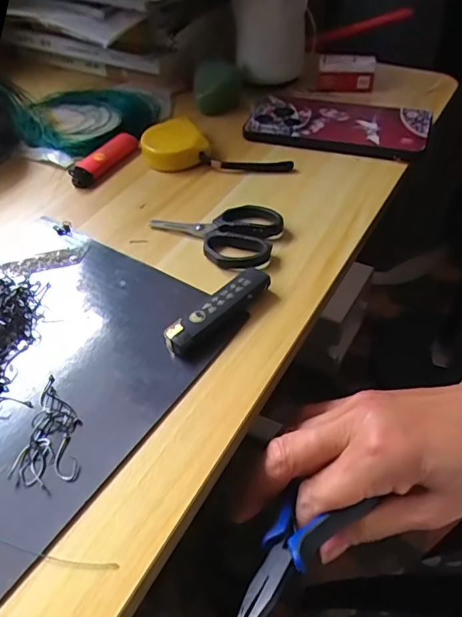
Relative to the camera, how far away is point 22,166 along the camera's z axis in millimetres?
443

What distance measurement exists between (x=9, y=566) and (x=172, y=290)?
176 mm

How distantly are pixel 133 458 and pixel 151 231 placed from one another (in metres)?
0.184

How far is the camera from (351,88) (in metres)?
0.517

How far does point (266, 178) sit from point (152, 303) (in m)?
0.171

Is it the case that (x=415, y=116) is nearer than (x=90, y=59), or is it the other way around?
(x=415, y=116)

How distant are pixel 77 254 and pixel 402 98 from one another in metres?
0.396

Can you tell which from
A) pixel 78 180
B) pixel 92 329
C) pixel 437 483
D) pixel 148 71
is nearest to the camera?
pixel 437 483

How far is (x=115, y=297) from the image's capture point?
31.4cm

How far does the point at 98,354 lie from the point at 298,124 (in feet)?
0.950

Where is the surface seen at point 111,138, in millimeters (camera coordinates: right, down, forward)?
(-112, -160, 447)

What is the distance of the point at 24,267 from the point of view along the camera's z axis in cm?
34.3

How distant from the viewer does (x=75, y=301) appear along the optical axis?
318mm

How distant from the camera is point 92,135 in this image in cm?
46.0

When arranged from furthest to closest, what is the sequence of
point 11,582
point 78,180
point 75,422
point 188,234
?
point 78,180, point 188,234, point 75,422, point 11,582

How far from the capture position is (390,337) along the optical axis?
51.60 inches

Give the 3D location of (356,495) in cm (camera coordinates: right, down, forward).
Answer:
(6.2, 9.2, 23.4)

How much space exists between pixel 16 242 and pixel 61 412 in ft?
0.557

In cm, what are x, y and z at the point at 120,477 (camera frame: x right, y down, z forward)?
(-5.5, 8.3, 23.4)

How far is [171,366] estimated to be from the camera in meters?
0.274

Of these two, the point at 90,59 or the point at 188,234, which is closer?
the point at 188,234

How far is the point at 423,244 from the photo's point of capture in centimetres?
133.0

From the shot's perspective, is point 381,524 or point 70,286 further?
point 70,286
